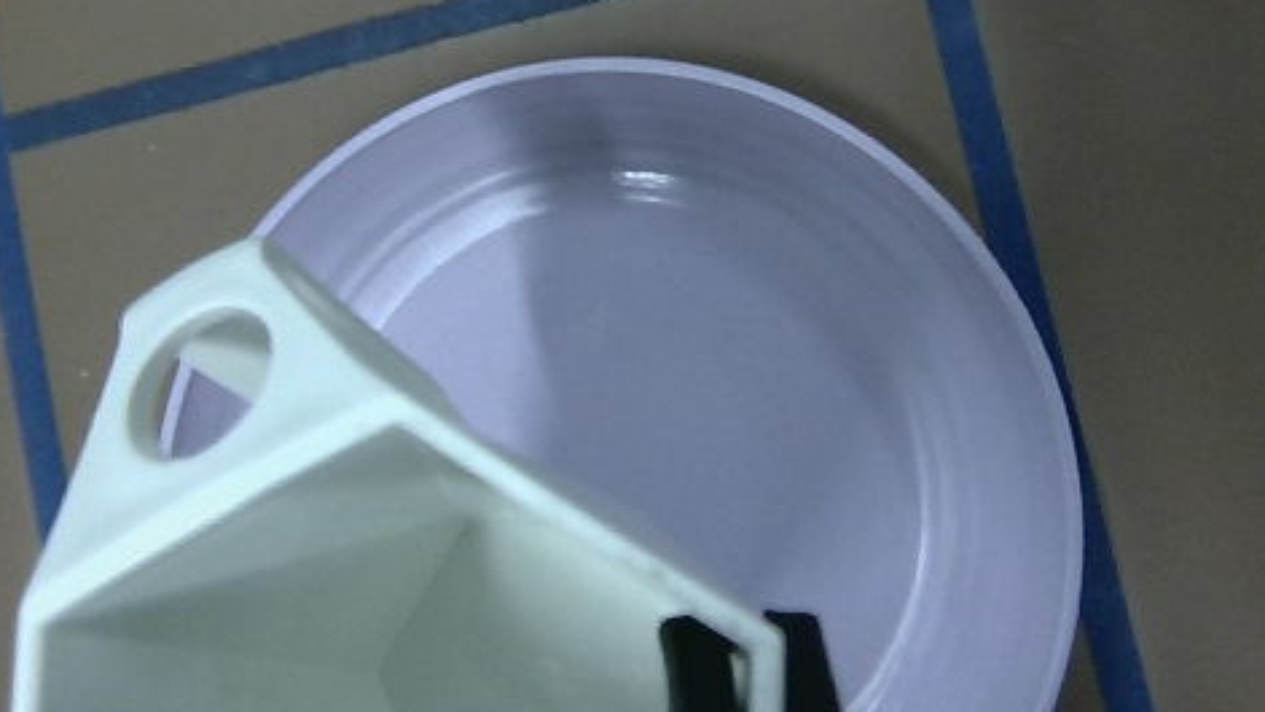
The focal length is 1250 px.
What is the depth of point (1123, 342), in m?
0.278
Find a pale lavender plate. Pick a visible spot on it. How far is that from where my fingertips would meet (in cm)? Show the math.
Where the fingertips would meet: at (756, 677), depth ≈ 16.0 cm
Pale lavender plate: at (680, 286), depth ≈ 28.5 cm
Forward = object depth - fingertip depth = 28.5 - 16.0 = 12.5 cm
Right of the fingertips ≈ -0.8 cm
Down from the fingertips ≈ -4.5 cm
Total distance = √(forward² + right² + down²) = √(12.5² + (-0.8)² + (-4.5)²) = 13.3 cm
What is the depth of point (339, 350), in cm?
16.8
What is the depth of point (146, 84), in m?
0.311
